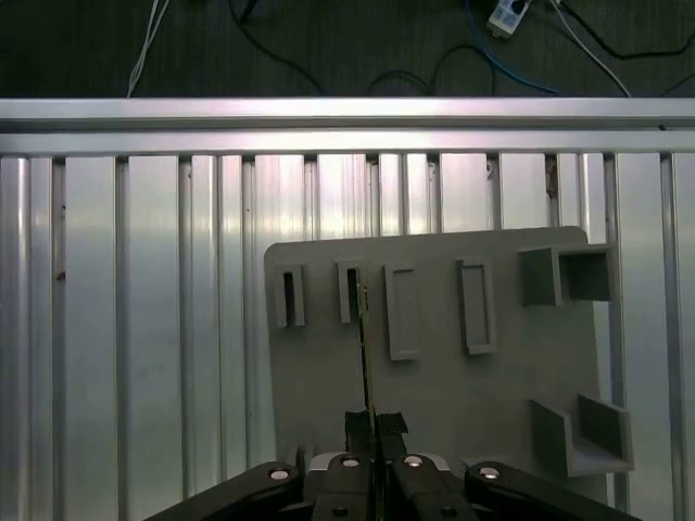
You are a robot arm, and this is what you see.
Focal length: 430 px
sensor-to-grey fixture plate at 456,401 distance (millimeters) = 268
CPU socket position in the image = no CPU socket in this image
